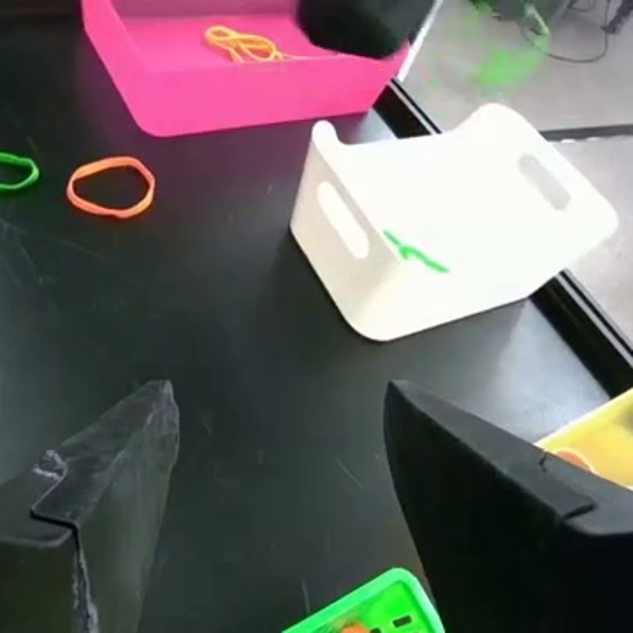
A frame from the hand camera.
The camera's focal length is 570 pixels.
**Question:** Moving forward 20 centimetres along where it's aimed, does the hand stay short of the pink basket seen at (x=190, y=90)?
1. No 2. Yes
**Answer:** 2.

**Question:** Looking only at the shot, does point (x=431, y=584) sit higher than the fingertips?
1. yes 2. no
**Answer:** 2.

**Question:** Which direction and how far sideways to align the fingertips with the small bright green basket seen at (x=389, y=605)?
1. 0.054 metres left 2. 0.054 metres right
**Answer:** 2.

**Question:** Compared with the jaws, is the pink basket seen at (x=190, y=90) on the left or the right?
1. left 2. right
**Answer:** 1.

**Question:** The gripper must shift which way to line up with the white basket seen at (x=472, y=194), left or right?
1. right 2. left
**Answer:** 1.

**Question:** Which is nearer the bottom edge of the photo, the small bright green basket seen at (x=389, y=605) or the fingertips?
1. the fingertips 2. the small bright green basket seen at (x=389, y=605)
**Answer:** 2.

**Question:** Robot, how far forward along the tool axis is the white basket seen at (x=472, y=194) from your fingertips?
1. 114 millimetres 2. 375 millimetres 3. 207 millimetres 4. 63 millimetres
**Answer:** 2.

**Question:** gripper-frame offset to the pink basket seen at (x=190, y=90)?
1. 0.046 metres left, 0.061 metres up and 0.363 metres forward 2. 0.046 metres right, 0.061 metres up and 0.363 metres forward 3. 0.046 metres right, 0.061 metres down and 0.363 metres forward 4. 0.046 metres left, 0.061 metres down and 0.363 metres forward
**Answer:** 1.

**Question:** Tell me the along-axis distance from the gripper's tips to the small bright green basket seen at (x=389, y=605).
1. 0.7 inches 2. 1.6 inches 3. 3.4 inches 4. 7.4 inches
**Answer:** 3.

